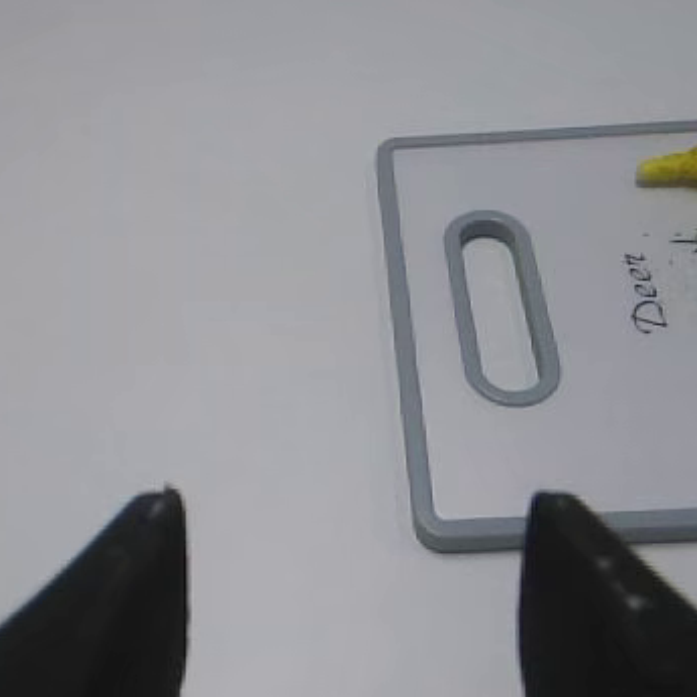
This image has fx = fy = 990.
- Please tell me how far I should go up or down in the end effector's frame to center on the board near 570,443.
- down 11.7 centimeters
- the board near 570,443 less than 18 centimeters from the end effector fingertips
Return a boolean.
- false
